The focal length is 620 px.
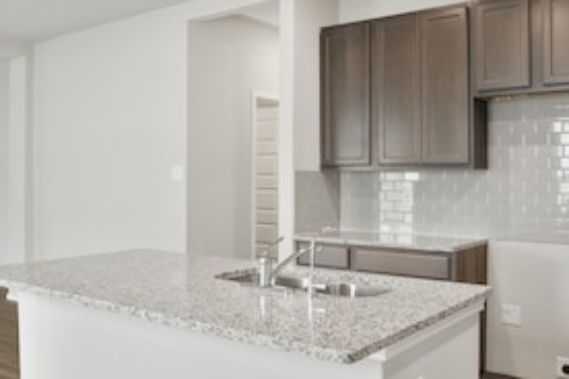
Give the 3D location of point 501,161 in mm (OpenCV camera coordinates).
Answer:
(1452, -195, 4283)

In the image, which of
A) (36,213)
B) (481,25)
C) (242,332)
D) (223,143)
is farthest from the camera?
(36,213)

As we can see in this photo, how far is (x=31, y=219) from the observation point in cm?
664

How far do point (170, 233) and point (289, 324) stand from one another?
138 inches

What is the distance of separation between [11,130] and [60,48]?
1183mm

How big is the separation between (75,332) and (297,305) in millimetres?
1145

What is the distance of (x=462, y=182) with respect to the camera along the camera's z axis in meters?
4.44

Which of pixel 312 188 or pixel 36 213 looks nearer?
pixel 312 188

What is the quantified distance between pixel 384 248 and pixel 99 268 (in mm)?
1932

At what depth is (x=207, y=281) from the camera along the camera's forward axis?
8.45 ft

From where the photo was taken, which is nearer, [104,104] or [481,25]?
[481,25]

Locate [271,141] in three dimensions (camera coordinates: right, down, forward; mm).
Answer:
(-145, -485, 6096)

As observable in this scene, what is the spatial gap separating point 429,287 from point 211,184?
3116 mm

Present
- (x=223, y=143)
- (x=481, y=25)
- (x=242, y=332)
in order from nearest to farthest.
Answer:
(x=242, y=332), (x=481, y=25), (x=223, y=143)

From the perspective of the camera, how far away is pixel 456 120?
4.14 metres

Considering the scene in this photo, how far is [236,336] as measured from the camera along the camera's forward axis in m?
1.83

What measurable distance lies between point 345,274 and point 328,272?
3.4 inches

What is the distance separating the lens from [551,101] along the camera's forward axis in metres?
4.09

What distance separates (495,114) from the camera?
4299 mm

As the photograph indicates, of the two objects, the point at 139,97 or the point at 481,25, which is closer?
the point at 481,25

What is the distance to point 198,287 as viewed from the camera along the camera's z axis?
2426 mm

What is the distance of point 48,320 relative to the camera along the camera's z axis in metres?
2.80

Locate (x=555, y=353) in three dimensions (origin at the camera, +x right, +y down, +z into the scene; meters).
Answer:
(1.71, 1.03, 4.12)
